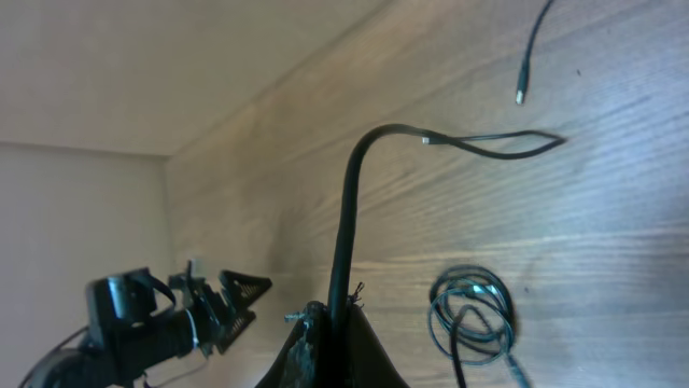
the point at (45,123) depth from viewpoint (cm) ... 72.3
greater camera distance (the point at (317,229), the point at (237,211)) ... point at (237,211)
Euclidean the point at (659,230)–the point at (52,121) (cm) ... 99.8
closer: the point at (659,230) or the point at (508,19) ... point at (659,230)
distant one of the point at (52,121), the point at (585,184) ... point at (52,121)
